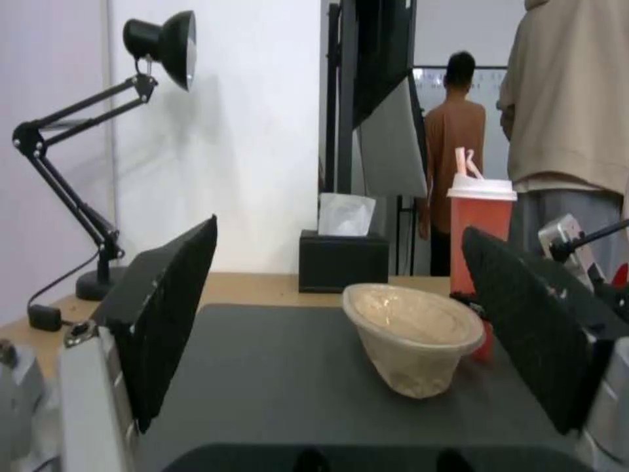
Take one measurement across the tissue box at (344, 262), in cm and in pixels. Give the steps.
Actual span ≈ 19.1 cm
Opposite edges: (299, 261), (388, 263)
Span in pixels = √((388 − 299)² + (263 − 261)²) = 89 px
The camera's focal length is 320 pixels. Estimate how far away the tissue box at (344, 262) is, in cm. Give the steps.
Depth = focal length × actual span ÷ span in pixels = 320 × 19.1 ÷ 89 = 68.7 cm
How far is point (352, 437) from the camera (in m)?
0.303
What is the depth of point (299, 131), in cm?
82.9
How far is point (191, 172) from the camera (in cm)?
83.0
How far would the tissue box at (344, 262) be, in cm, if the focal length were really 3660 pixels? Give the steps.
Depth = focal length × actual span ÷ span in pixels = 3660 × 19.1 ÷ 89 = 785.5 cm
